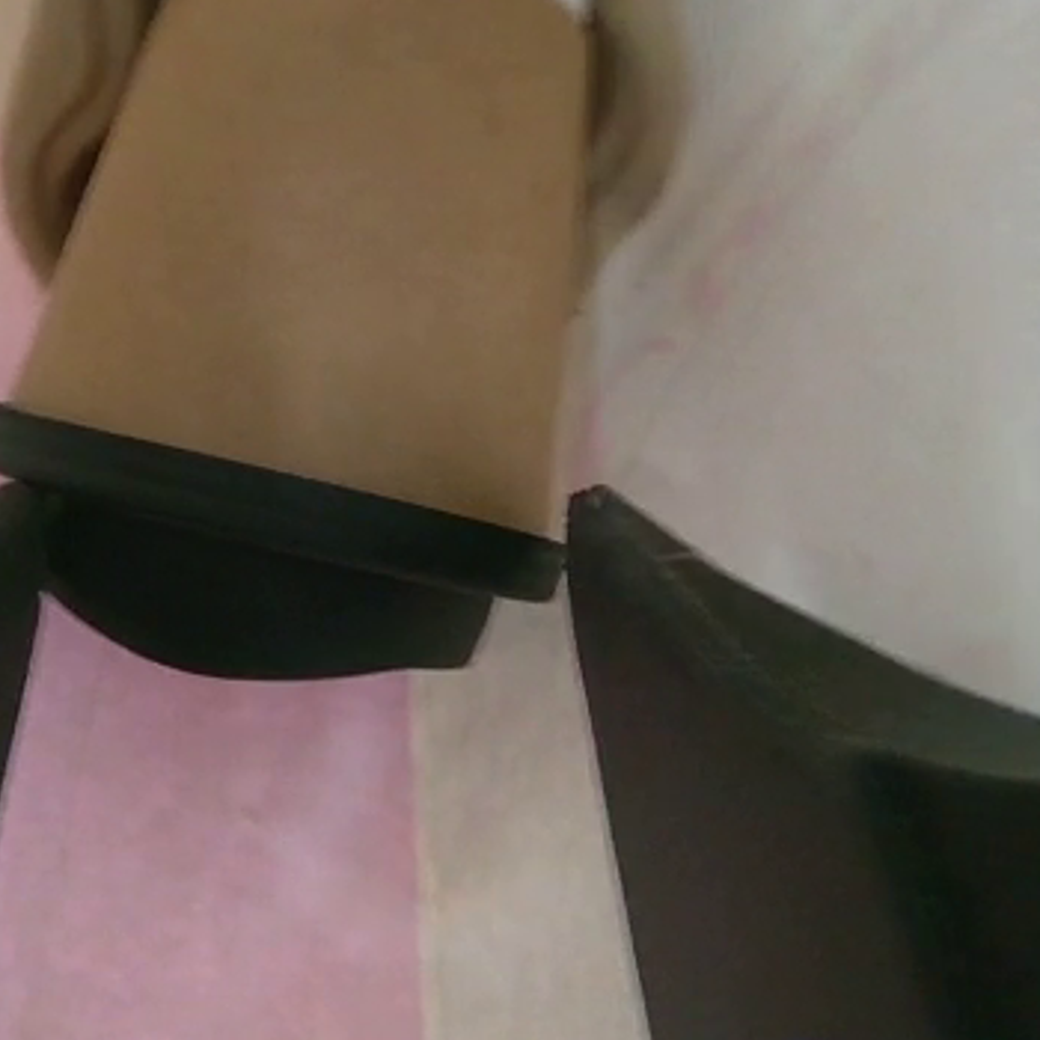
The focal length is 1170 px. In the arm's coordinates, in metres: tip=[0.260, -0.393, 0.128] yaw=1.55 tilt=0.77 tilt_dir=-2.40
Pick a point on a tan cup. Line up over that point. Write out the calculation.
Tan cup: pixel (319, 280)
Spot straight below the gripper: (305, 514)
Error right in the picture ≈ -0.003 m
Error up in the picture ≈ 0.029 m
Picture right, in the arm's axes = (cos(yaw), sin(yaw)) = (cos(1.55), sin(1.55)) = (0.021, 1.000)
Picture up, in the arm's axes = (-sin(yaw), cos(yaw)) = (-1.000, 0.021)
Move = error right × picture right + error up × picture up = -0.003 × (0.021, 1.000) + 0.029 × (-1.000, 0.021) = (-0.029, -0.002) m
Goal = tip + move = (0.260, -0.393) + (-0.029, -0.002) = (0.231, -0.395) m
Length of the move = √((-0.029)² + (-0.002)²) = 0.029 m
Lined up before moving (within 0.02 m)? 0.029 ≥ 0.02, so no
